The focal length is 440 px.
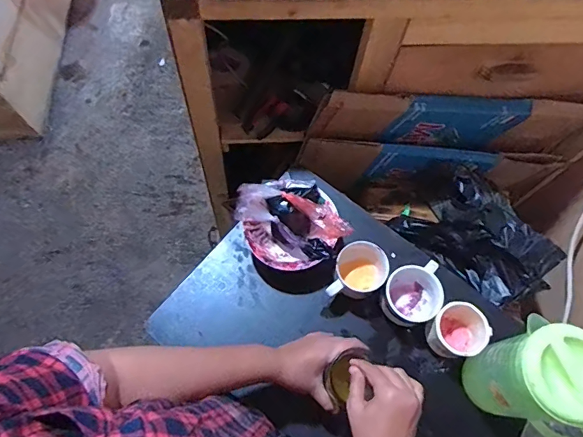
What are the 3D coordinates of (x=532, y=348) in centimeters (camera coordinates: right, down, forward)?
(27.9, 15.0, 50.7)

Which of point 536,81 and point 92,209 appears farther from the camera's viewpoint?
point 92,209

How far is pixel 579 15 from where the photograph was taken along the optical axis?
2.068 feet

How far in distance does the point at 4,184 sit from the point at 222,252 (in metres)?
1.37

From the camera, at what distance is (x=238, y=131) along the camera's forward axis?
2.870ft

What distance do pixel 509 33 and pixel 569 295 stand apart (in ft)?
1.87

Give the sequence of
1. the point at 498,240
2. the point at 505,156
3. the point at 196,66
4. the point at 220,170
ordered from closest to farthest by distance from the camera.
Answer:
the point at 196,66 < the point at 498,240 < the point at 505,156 < the point at 220,170

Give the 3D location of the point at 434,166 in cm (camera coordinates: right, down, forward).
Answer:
(30.1, -11.0, 91.9)

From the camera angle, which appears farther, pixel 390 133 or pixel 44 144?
pixel 44 144

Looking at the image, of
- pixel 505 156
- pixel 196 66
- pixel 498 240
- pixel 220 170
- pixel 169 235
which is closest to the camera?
pixel 196 66

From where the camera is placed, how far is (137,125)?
69.96 inches

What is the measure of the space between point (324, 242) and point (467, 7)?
390mm

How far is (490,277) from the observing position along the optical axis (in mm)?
794

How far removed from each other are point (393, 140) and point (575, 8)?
33.5 centimetres

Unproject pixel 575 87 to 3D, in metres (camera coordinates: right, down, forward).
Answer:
(0.519, -0.241, 0.803)

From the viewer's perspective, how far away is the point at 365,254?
76.8 centimetres

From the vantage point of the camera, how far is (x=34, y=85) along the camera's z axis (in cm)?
169.5

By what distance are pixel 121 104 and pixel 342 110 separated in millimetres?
1357

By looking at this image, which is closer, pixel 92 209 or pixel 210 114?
pixel 210 114

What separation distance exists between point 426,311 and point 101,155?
144.9 centimetres

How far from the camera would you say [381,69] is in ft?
2.36

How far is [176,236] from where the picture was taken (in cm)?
158.1

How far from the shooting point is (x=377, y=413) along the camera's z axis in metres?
0.47
